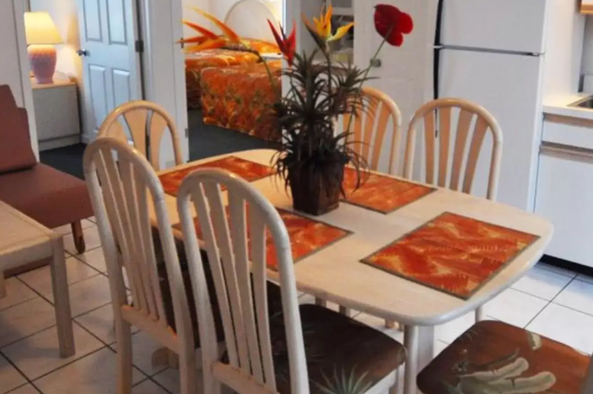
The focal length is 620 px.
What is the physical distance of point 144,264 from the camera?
189 centimetres

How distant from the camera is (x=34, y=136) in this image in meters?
3.98

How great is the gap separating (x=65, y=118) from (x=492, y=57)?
3.74m

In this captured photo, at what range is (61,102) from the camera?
5.26m

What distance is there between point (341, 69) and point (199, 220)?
0.63 meters

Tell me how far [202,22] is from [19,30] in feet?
17.8

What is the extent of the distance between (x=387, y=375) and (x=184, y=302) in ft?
1.94

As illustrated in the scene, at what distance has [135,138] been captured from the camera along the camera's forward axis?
2.55m

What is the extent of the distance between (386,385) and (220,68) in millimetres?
4872

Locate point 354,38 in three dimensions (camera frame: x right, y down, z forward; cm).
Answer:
(43, -115, 439)

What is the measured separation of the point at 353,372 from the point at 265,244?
45 cm

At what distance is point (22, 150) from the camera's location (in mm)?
3480

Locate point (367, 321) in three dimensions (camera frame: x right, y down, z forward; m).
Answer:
(0.32, 0.54, 2.77)

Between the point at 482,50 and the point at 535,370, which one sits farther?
the point at 482,50

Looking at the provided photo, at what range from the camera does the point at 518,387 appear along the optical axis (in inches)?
62.3

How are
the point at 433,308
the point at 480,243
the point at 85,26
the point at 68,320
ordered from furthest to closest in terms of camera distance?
1. the point at 85,26
2. the point at 68,320
3. the point at 480,243
4. the point at 433,308

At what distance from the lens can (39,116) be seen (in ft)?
17.0

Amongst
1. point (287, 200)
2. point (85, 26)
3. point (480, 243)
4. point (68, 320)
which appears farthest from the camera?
point (85, 26)

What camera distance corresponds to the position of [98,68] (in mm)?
4960

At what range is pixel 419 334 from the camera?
1716 millimetres

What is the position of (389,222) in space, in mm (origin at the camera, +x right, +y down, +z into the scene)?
(294, 73, 1931)

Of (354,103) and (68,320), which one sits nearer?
(354,103)
